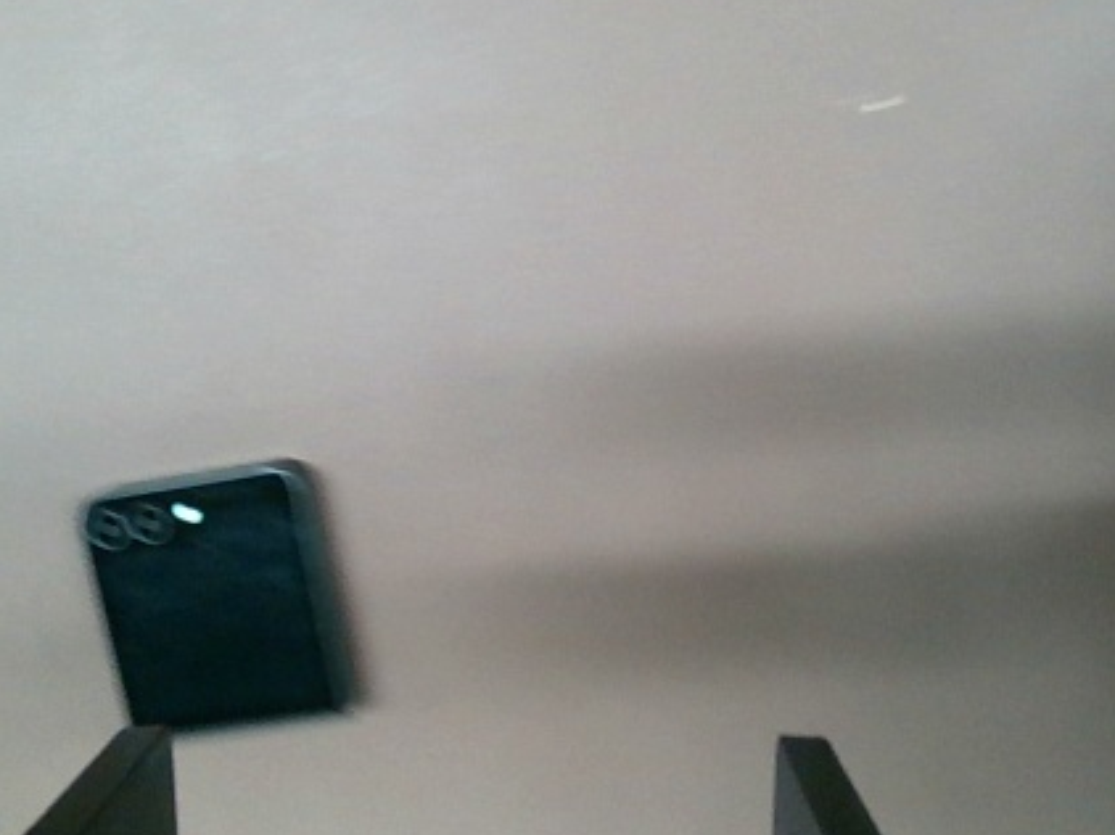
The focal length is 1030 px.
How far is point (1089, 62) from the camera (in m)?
0.291
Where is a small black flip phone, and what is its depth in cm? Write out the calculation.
Position in the image: (220, 598)
Edge pixels: (196, 475), (244, 724)
Size in the image = √((244 − 196)² + (724 − 475)²) = 254 px
Actual size ≈ 8.4 cm
Depth = focal length × actual size ÷ size in the image = 1030 × 8.4 ÷ 254 = 34.1 cm
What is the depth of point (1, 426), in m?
0.326
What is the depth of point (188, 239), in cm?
31.4
